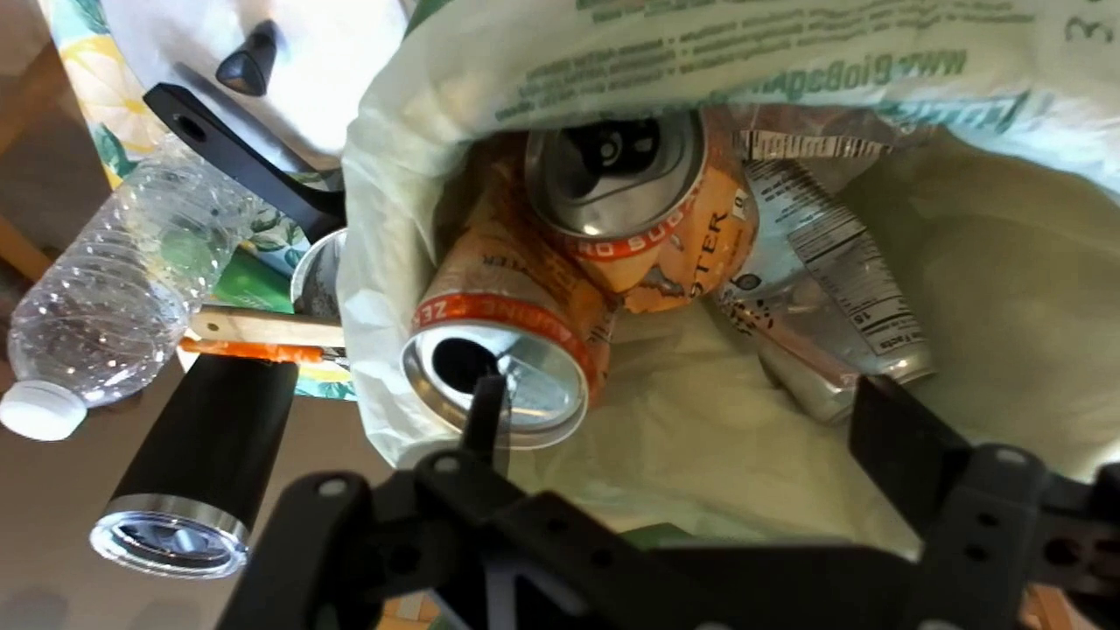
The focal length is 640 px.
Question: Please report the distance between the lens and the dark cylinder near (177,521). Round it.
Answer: about 15in

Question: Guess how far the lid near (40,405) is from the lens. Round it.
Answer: about 11in

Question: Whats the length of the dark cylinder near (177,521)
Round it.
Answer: about 6in

